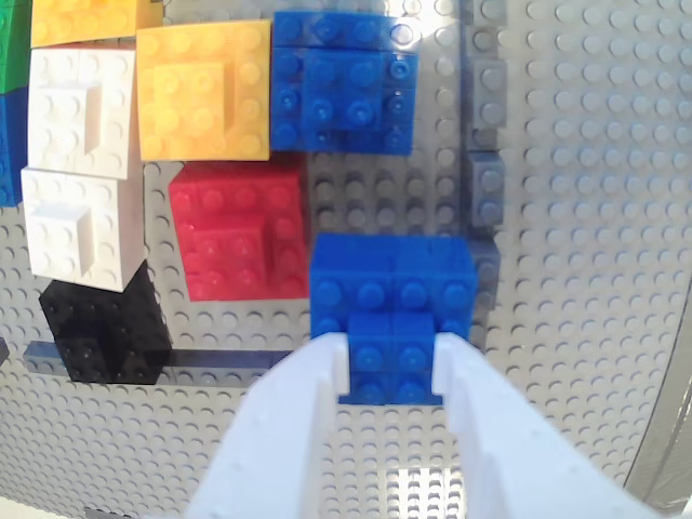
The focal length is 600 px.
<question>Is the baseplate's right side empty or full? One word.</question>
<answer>Empty</answer>
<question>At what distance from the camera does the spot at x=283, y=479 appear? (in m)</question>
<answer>0.070 meters</answer>
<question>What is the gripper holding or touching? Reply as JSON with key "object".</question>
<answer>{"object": "blue brick"}</answer>
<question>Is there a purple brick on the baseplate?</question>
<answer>No, none is visible.</answer>
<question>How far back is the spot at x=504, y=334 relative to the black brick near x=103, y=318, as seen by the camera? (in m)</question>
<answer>0.034 meters</answer>
